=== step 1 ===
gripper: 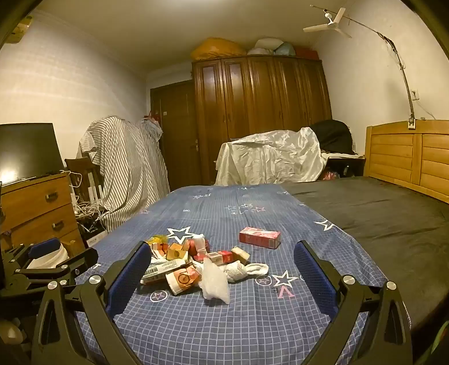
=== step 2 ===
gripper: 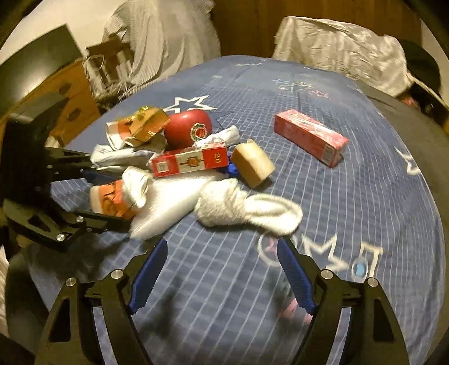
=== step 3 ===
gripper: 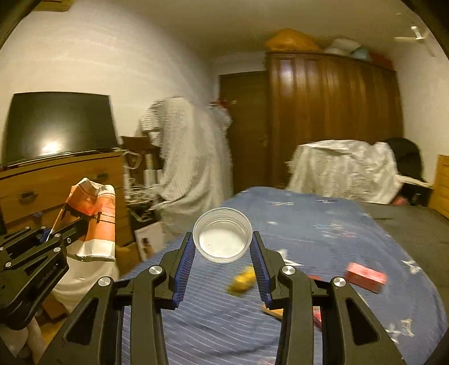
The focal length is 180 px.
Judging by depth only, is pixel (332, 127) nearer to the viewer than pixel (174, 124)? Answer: No
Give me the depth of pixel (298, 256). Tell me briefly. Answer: 0.48m.
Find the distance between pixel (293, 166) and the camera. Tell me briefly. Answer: 1.53m.
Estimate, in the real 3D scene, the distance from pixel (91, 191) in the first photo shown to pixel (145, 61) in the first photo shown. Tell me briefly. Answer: It's about 2.18m.
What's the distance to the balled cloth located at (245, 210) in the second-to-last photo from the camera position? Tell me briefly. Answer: Its depth is about 0.17m.
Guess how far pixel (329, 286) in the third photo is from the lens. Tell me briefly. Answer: Roughly 0.06m.
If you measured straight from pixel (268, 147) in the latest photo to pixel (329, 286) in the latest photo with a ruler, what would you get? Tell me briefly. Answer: About 2.59m apart.
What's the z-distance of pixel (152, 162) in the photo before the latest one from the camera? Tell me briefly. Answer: It's roughly 0.19m from the lens.
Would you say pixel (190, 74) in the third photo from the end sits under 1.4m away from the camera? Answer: No
